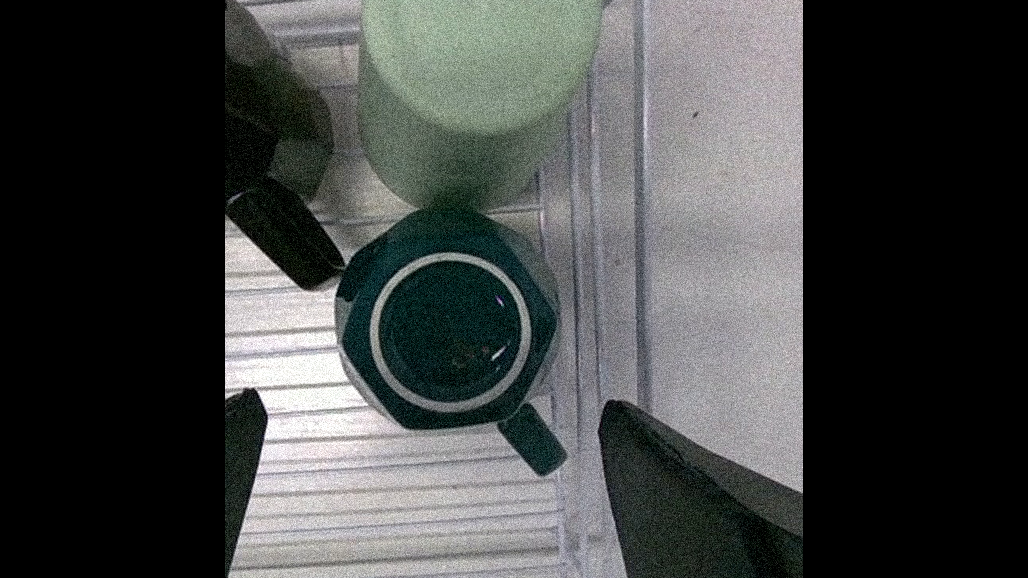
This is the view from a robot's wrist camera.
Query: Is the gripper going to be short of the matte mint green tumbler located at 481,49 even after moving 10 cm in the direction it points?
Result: nope
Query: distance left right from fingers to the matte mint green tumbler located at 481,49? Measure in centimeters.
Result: right 1.2
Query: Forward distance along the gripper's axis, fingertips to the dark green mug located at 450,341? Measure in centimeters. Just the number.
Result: 3.3
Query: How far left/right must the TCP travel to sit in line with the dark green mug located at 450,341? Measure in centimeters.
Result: right 0.4
